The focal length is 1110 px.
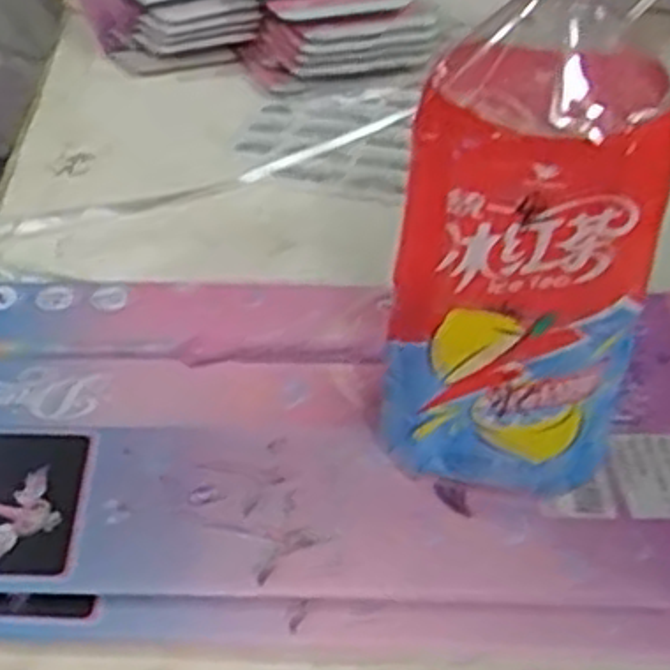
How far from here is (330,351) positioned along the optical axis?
0.540m

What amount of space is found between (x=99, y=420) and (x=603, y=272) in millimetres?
228

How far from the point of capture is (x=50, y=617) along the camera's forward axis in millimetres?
409

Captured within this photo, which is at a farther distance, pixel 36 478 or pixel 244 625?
pixel 36 478

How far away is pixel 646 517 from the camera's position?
1.526ft

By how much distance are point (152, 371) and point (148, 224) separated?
0.528ft

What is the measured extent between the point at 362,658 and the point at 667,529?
0.459ft

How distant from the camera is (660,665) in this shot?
0.420 m

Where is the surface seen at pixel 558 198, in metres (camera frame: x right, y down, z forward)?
(0.073, -0.044, 0.380)

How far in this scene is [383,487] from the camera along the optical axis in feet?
1.530

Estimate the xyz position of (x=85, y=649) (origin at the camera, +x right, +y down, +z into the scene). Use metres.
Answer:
(-0.094, 0.118, 0.404)

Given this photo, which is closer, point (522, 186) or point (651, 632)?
point (522, 186)

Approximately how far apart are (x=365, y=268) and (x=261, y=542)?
0.214 metres

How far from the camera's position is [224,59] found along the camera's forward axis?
84.2 centimetres

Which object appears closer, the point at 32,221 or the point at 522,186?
the point at 522,186

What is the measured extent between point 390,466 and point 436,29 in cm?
48.4

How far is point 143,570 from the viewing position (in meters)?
0.420

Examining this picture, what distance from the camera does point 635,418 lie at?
51.5cm

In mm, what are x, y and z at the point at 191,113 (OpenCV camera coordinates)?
(-101, -155, 788)

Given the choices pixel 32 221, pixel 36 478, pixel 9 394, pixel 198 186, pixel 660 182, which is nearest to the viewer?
pixel 660 182

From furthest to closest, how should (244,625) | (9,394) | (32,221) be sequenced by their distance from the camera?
(32,221) > (9,394) > (244,625)

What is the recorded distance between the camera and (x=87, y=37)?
0.867m

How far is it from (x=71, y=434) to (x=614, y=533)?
9.17 inches
